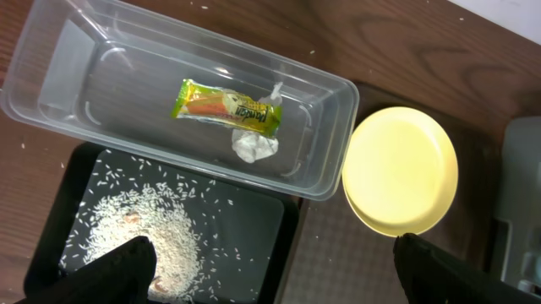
I want to know how far the spot at column 343, row 62 is from the camera.
The camera is 407 millimeters from the spot at column 343, row 62.
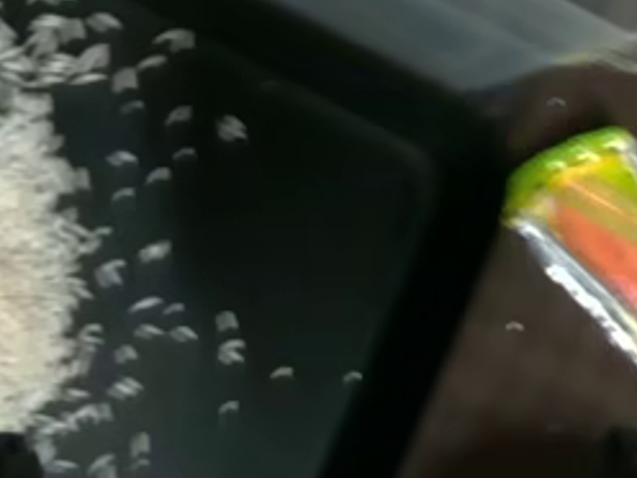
I want to know how far the spot at column 42, row 88 is from the camera.
The camera is 263 millimeters from the spot at column 42, row 88.
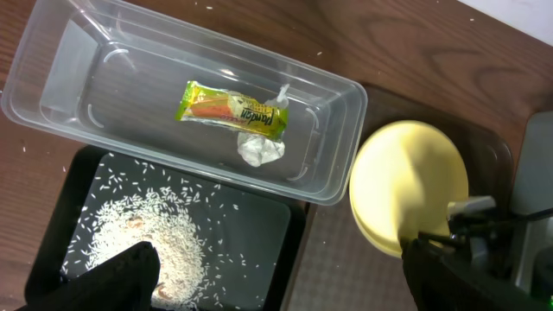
I want to know how far the spot at column 55, row 148 is from the camera.
The camera is 333 millimeters from the spot at column 55, row 148.
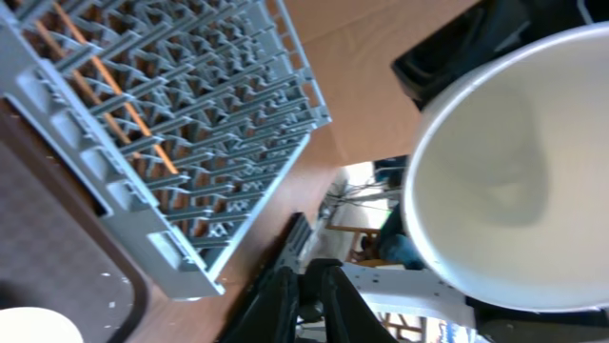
I want to know how far the spot at column 333, row 109 is from the camera.
The camera is 940 millimeters from the spot at column 333, row 109.
